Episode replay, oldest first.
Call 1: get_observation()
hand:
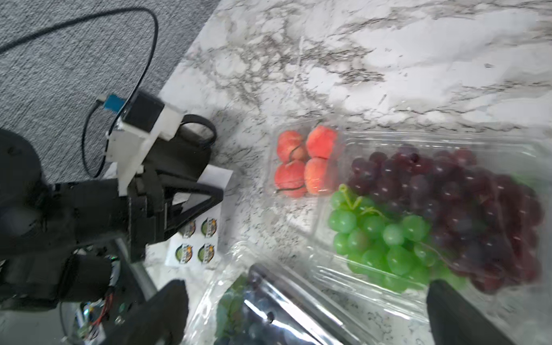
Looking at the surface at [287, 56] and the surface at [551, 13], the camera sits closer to the surface at [551, 13].
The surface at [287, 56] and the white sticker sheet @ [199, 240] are 0.318 meters apart.
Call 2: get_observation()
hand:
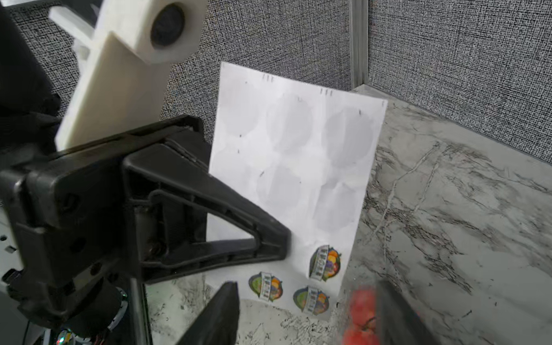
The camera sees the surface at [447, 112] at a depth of 0.645 meters.
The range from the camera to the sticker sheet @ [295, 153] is 0.119 meters.
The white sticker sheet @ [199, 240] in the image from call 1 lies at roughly 0.427 meters from the camera.
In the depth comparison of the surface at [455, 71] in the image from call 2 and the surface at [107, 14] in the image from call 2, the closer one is the surface at [107, 14] in the image from call 2.
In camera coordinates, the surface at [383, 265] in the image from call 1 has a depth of 0.213 meters.
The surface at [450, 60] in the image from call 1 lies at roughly 0.290 meters from the camera.
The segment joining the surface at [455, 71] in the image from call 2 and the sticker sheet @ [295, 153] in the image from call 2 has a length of 0.670 meters.
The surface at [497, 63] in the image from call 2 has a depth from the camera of 0.494 meters.
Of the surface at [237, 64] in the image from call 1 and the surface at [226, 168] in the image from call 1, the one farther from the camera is the surface at [237, 64] in the image from call 1.
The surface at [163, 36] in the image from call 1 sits 0.747 meters from the camera.
